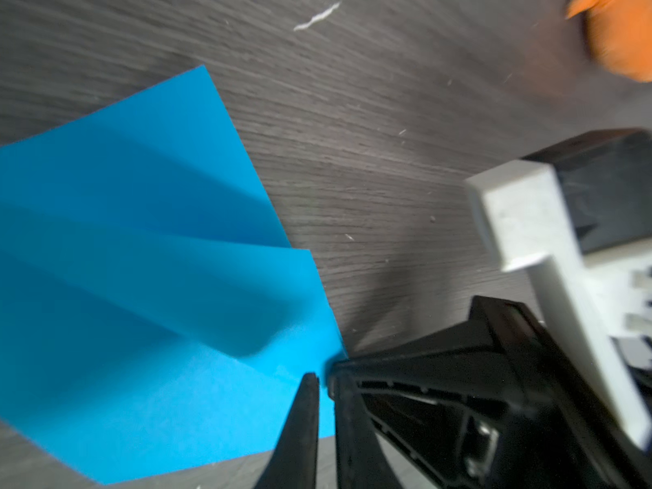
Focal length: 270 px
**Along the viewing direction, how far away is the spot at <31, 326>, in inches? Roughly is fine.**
Approx. 3in.

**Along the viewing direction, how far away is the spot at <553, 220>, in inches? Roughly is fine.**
Approx. 3in.

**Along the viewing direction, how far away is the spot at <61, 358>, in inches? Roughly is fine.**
Approx. 3in.

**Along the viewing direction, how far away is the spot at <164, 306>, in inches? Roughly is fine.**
Approx. 4in.

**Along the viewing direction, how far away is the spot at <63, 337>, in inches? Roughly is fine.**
Approx. 3in.

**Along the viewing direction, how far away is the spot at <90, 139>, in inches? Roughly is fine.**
Approx. 3in.

